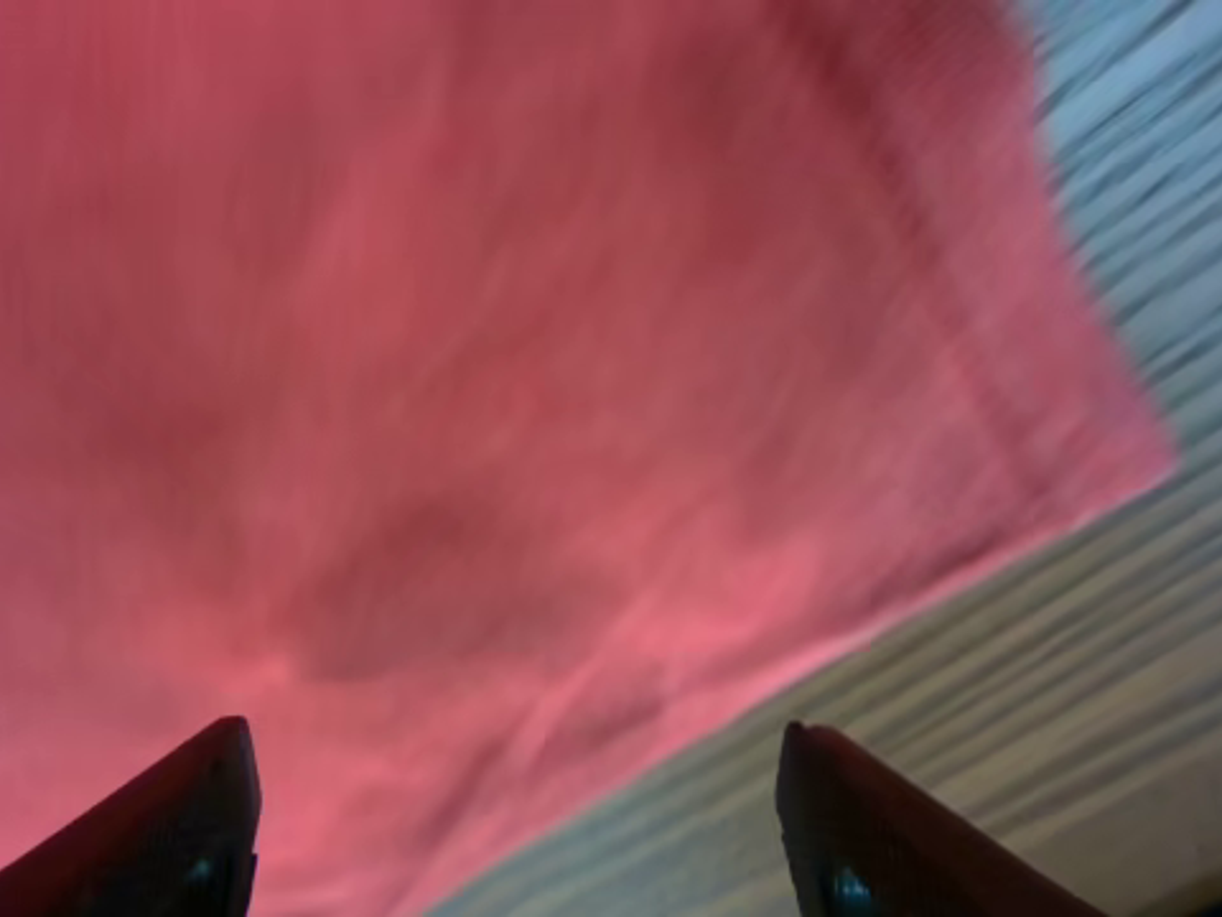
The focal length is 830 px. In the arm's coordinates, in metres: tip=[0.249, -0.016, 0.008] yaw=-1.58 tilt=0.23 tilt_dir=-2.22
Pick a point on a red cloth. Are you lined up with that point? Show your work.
Red cloth: pixel (400, 373)
Where the gripper would land: (508, 635)
Offset right in the image: about -0.010 m
Offset up in the image: about 0.041 m
Image right, in the arm's axes = (cos(yaw), sin(yaw)) = (cos(-1.58), sin(-1.58)) = (-0.009, -1.000)
Image up, in the arm's axes = (-sin(yaw), cos(yaw)) = (1.000, -0.009)
Move = offset right * image right + offset up * image up = -0.010 * (-0.009, -1.000) + 0.041 * (1.000, -0.009) = (0.041, 0.010) m
Target = tip + move = (0.249, -0.016) + (0.041, 0.010) = (0.290, -0.006) m
Distance to move = sqrt(0.041^2 + 0.010^2) = 0.042 m
Lined up (within 0.02 m)? 0.042 >= 0.02, so no
